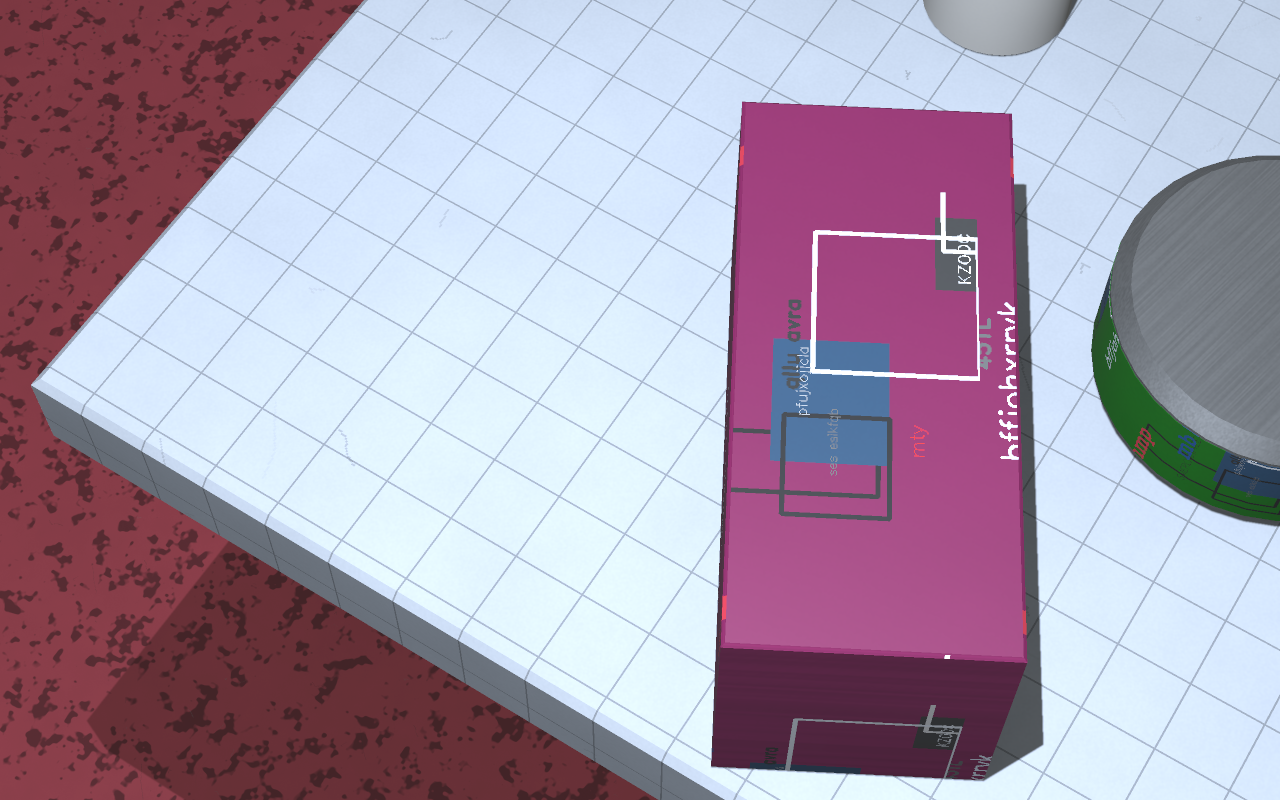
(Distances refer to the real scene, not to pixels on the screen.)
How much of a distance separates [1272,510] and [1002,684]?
107 millimetres

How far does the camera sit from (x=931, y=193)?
0.520m

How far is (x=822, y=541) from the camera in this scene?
1.573 feet

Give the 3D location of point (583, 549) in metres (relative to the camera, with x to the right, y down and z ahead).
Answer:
(-0.013, 0.035, 0.554)

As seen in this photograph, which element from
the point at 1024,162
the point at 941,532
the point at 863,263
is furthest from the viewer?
the point at 1024,162

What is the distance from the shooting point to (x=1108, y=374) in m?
0.559

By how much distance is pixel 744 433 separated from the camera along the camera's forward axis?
1.612 ft

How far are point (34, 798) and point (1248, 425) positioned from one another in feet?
3.628

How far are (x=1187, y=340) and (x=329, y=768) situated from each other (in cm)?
103.0

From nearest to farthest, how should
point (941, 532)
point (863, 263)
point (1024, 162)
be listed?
1. point (941, 532)
2. point (863, 263)
3. point (1024, 162)

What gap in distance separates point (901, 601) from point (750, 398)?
0.054 metres

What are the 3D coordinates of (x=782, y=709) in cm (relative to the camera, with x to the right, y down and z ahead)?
(3.0, 6.5, 49.6)

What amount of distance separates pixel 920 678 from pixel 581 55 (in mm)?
219

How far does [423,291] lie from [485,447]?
0.153ft

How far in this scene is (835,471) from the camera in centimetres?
48.7

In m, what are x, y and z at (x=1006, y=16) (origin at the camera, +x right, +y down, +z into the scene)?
(0.094, -0.098, 0.608)

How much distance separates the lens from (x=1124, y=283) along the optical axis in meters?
0.550

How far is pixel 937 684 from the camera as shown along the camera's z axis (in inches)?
18.88

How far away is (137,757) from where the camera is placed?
1493 millimetres

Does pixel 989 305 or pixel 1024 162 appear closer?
pixel 989 305

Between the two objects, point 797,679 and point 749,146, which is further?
point 749,146

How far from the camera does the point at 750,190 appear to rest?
1.707 feet

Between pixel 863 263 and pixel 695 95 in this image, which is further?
pixel 695 95
